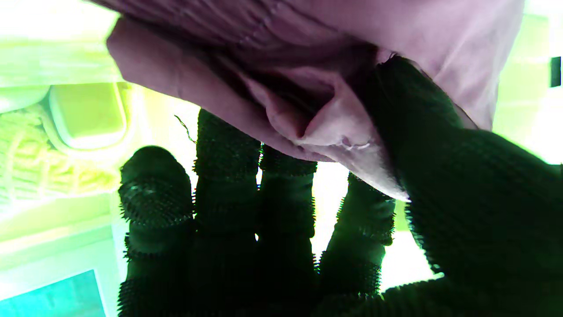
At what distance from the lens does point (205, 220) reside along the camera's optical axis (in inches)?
3.85

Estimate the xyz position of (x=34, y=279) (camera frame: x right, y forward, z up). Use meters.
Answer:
(-0.346, 0.335, -0.168)

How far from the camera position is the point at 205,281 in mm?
92

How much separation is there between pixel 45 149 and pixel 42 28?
0.975ft

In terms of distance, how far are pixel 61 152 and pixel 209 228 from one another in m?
0.454

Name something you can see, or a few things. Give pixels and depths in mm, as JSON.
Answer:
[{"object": "shorts", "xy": [308, 71], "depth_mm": 80}]

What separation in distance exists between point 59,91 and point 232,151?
1.558 ft

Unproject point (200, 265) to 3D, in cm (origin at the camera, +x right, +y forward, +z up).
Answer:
(-3.0, 9.5, -4.1)

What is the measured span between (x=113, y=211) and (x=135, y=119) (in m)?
0.171

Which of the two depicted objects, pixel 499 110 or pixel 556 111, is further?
pixel 556 111

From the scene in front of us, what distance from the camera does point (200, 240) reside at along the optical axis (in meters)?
0.098

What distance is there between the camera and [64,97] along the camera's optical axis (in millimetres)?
401

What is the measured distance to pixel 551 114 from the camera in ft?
1.052

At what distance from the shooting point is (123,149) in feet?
1.444

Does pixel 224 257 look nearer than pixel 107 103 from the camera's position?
Yes

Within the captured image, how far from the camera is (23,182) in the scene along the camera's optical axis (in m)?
0.365

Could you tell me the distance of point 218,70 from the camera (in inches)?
3.22

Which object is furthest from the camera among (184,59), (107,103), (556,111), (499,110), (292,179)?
(107,103)
